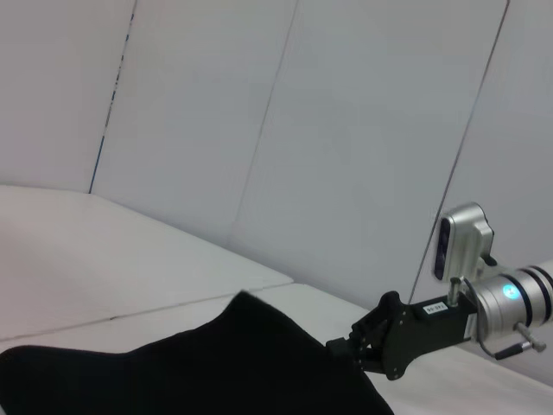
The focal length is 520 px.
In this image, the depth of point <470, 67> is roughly 34.3 inches.
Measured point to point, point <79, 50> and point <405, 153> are 26.6 inches apart.
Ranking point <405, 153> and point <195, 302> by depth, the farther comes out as point <405, 153>.
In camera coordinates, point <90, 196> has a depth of 46.0 inches.
